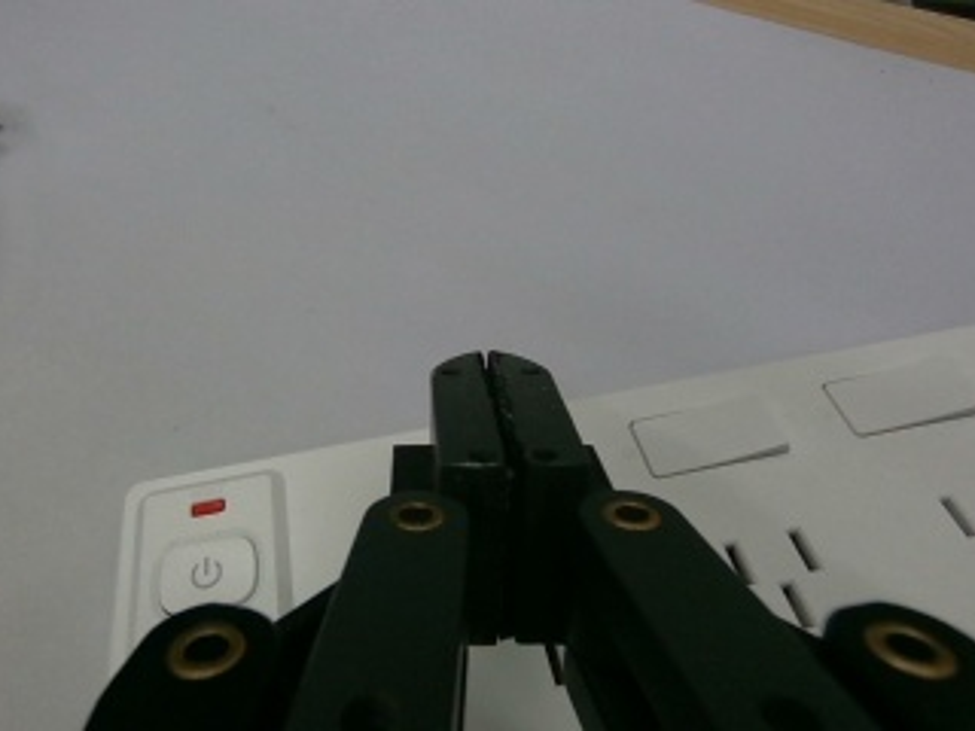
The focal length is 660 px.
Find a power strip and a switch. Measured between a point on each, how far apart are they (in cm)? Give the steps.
Power strip: at (866, 464), depth: about 13.0 cm
Switch: at (208, 568), depth: about 12.2 cm
Offset in the image plane: about 12.8 cm
Depth offset = 13.0 - 12.2 = 0.8 cm
Total distance = sqrt(offset in the image plane^2 + depth offset^2) = sqrt(12.8^2 + 0.8^2) = 12.8 cm
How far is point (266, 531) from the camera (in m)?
0.126
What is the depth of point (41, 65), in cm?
29.8
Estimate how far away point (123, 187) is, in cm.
23.8
